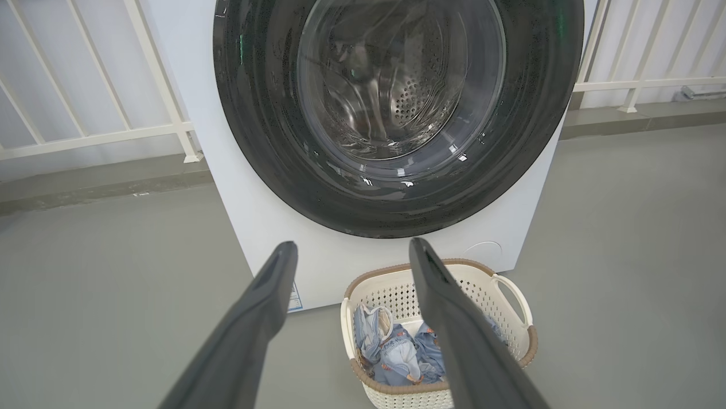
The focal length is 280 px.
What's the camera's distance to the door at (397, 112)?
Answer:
470 millimetres
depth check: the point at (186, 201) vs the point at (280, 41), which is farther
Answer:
the point at (186, 201)
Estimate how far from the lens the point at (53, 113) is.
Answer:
1033 millimetres
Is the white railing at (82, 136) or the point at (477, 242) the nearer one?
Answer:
the point at (477, 242)
